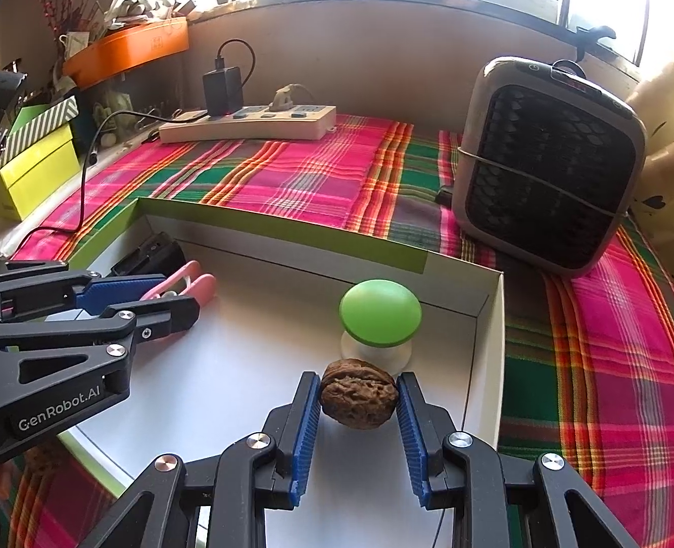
what is distance of pixel (217,238) to the camera
=> 7.3 in.
Guess how far pixel (213,216) is from the lens.
=> 6.9 in.
How far does pixel (405,275) lie from the point of view of this shot?
=> 6.0 in.
How much farther from the camera is pixel (290,177) than pixel (271,342)?
=> 4.8 in.
